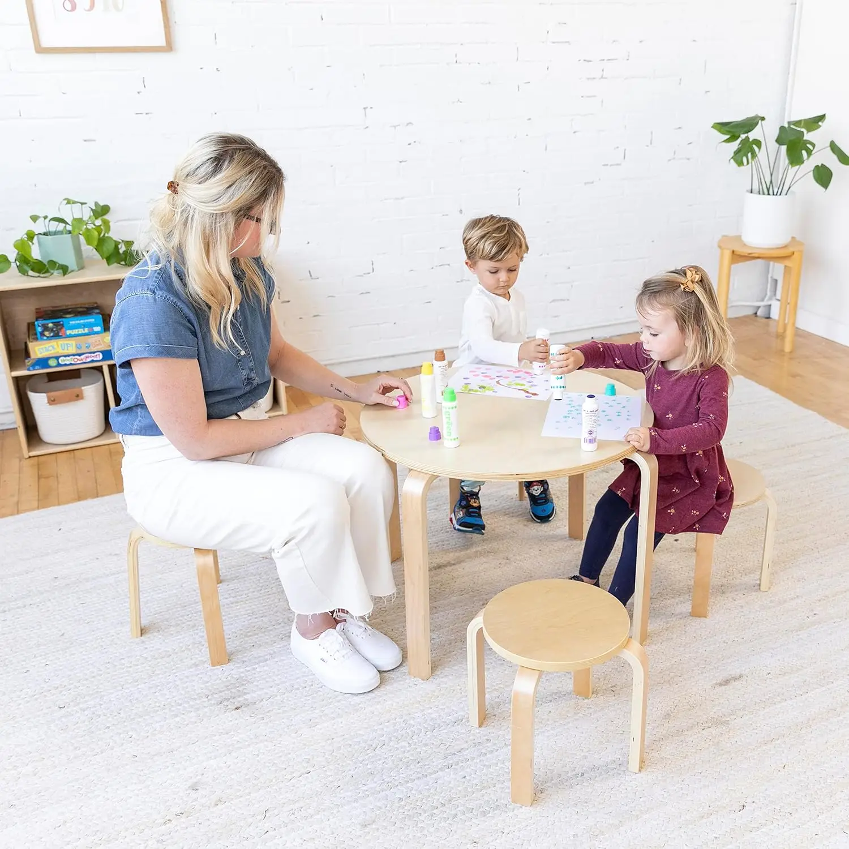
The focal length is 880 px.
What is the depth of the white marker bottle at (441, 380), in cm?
195.0
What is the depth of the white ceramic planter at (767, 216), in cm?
363.9
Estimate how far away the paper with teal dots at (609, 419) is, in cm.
185.7
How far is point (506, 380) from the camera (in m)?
2.082
